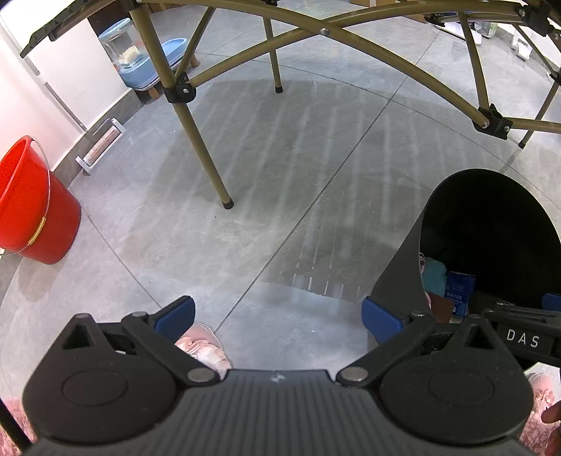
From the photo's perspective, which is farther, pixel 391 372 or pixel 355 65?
pixel 355 65

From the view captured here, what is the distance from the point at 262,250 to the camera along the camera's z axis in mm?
524

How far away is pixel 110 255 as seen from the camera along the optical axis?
22.59 inches

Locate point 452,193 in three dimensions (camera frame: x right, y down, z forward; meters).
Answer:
(0.202, -0.048, 0.255)

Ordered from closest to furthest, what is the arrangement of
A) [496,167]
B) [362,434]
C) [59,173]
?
1. [362,434]
2. [496,167]
3. [59,173]

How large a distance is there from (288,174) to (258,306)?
0.989 feet

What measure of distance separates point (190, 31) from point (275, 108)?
111.6cm

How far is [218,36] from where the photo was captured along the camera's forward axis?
1046 mm

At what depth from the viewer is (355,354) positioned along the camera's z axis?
1.368 feet

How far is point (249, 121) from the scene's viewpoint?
69.0 cm

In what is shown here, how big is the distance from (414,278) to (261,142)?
1.795ft

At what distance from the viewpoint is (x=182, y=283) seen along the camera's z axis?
1.695 feet

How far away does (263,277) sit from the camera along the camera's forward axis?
50.0cm

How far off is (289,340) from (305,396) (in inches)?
16.60

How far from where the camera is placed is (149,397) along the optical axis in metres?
0.05

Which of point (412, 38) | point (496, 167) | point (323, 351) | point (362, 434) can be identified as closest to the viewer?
point (362, 434)

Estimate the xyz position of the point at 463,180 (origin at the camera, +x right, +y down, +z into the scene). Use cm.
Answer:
(20.4, -6.0, 23.4)

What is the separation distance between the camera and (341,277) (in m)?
0.48

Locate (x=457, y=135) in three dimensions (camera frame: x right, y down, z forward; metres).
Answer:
(0.511, -0.283, 0.585)

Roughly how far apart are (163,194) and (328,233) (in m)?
0.42

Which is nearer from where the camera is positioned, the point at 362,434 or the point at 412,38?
the point at 362,434

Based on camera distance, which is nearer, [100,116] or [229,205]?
[229,205]

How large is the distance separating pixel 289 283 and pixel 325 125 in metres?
0.43
